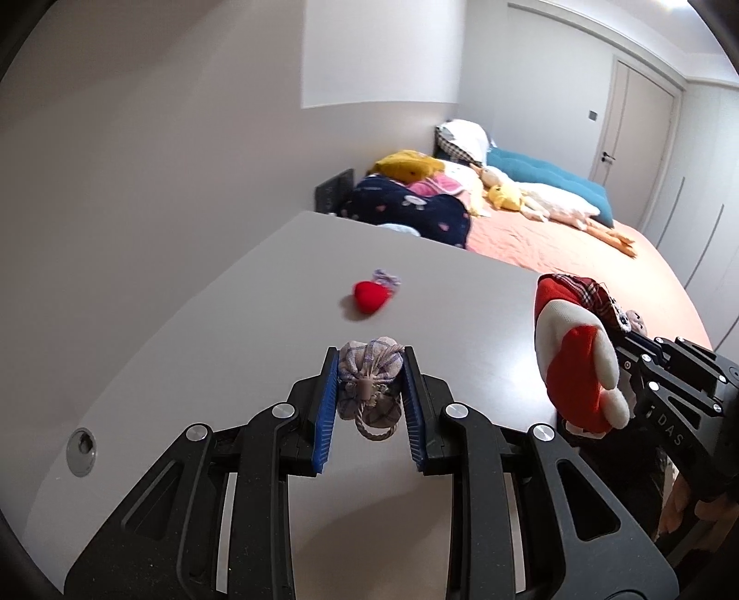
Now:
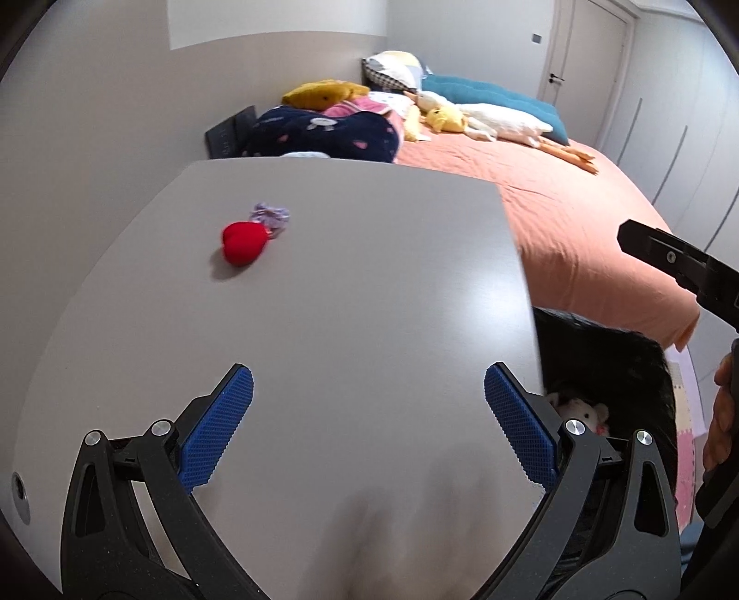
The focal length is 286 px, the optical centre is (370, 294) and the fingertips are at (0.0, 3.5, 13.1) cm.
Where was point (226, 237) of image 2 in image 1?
[358, 291]
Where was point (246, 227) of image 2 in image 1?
[373, 286]
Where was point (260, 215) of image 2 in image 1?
[380, 278]
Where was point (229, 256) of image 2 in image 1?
[361, 306]
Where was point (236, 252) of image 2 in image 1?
[366, 304]
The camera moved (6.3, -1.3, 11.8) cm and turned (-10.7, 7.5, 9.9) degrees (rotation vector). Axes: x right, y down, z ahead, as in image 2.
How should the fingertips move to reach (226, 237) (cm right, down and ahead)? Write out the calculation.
In image 1: (358, 291)
Lens distortion: too large to triangulate
Depth ≈ 23.1 cm
Right of the camera ≈ -13.1 cm
Down from the camera ≈ -5.2 cm
Offset = (right, down, depth) − fingertips = (-13.1, -5.2, 23.1) − (0.0, 3.5, 13.1) = (-13.1, -8.7, 10.0) cm
Between the fingers? no
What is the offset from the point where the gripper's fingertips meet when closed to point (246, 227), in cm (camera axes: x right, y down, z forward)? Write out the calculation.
In image 1: (373, 286)
Lens distortion: too large to triangulate
Depth ≈ 23.6 cm
Right of the camera ≈ -11.2 cm
Down from the camera ≈ -6.1 cm
Offset = (right, down, depth) − fingertips = (-11.2, -6.1, 23.6) − (0.0, 3.5, 13.1) = (-11.2, -9.6, 10.5) cm
Between the fingers? no
